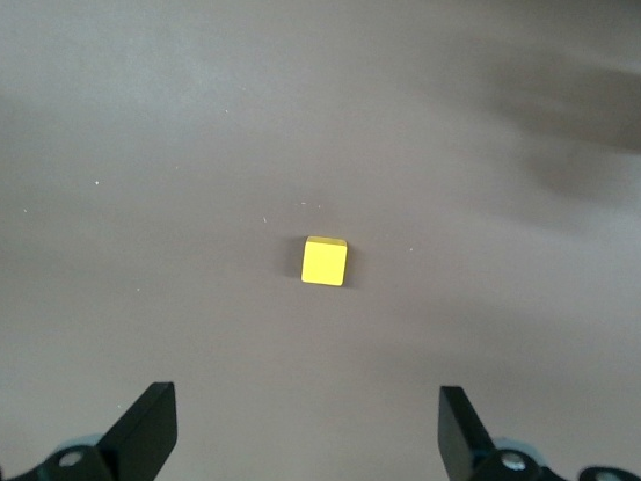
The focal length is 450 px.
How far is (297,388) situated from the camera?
61.7 centimetres

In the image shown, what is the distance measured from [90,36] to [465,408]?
2.012 ft

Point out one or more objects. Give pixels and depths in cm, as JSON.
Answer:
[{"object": "block", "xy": [325, 262], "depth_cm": 53.1}]

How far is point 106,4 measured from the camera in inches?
21.57

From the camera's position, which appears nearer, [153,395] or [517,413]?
[153,395]

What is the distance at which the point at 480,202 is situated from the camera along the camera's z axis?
564 mm

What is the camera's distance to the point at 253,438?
63.3 centimetres

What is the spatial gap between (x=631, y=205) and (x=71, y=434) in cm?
81.8

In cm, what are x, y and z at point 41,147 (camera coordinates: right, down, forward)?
(-35.4, -11.8, 58.0)

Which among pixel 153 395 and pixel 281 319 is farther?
pixel 281 319

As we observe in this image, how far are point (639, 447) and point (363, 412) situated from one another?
392 millimetres

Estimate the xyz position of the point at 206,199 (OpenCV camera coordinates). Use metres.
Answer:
(-0.145, -0.052, 0.581)

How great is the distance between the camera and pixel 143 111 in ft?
1.859

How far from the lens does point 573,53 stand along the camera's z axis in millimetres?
529

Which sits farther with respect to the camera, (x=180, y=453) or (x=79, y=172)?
(x=180, y=453)

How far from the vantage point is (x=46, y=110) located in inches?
22.53

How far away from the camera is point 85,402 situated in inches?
25.00

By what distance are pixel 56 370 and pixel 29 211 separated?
0.718ft
